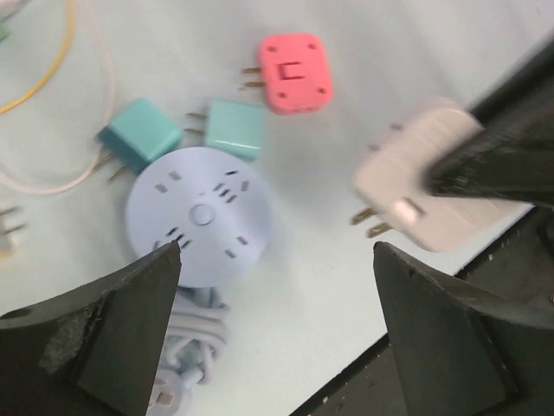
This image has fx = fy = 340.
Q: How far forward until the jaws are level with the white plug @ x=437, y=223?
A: About 0.011 m
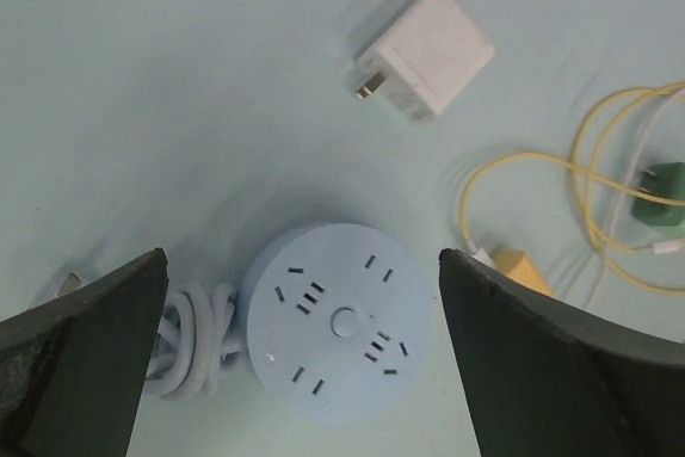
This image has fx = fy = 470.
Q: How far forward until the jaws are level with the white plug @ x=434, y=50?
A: About 0.146 m
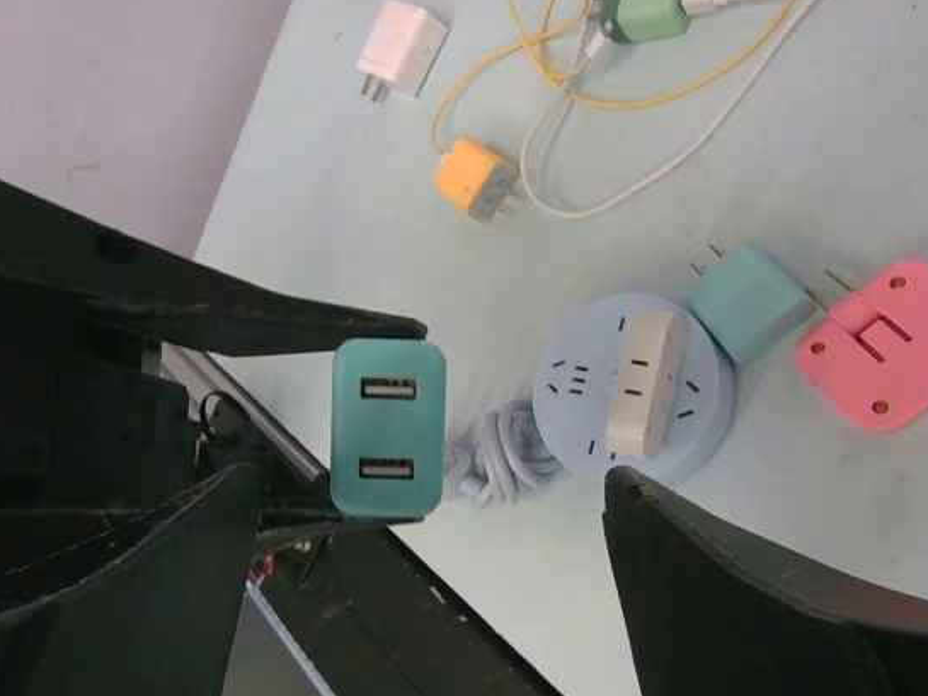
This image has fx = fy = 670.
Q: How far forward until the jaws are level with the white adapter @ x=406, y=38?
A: About 0.437 m
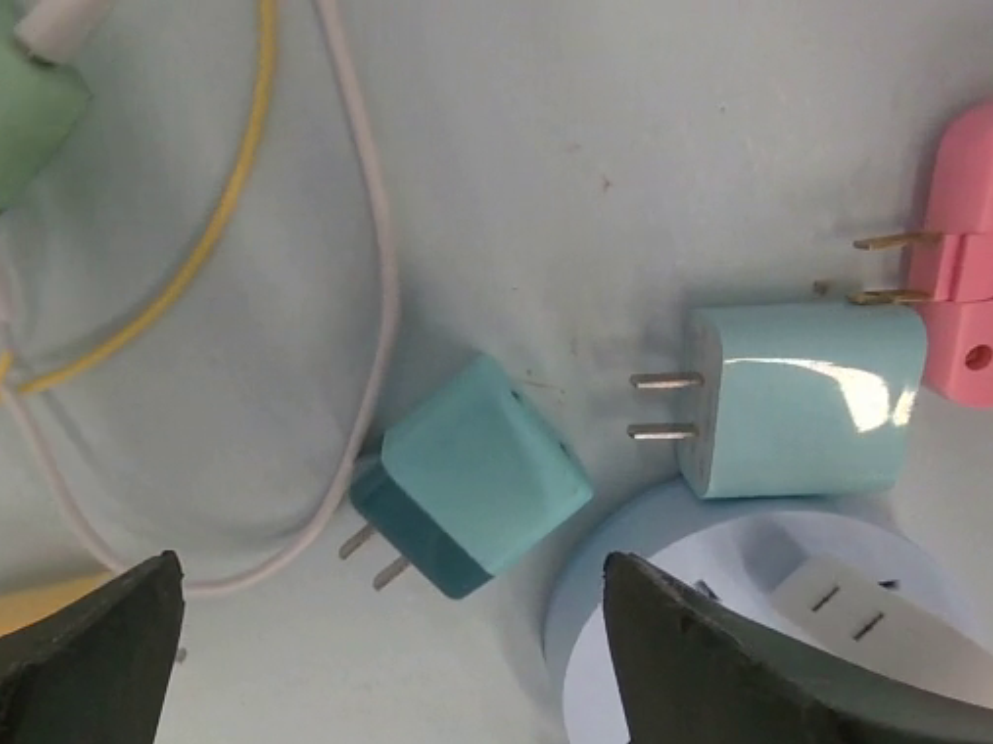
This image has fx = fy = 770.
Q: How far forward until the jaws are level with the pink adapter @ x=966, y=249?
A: About 0.056 m
